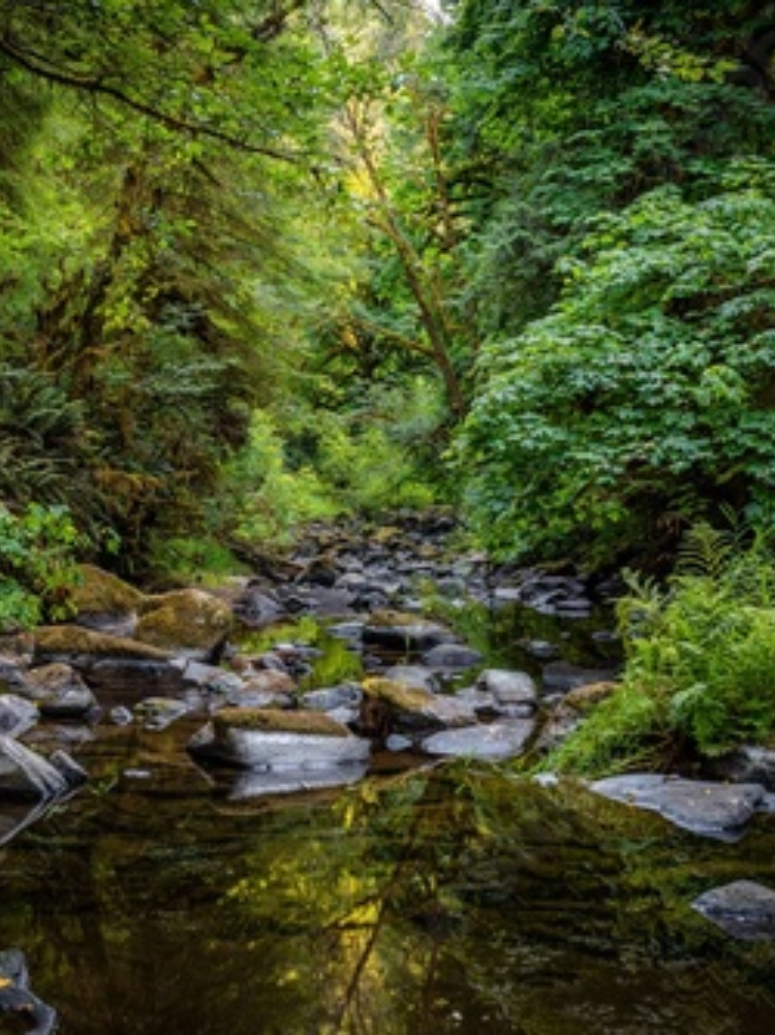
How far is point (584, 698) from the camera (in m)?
5.707
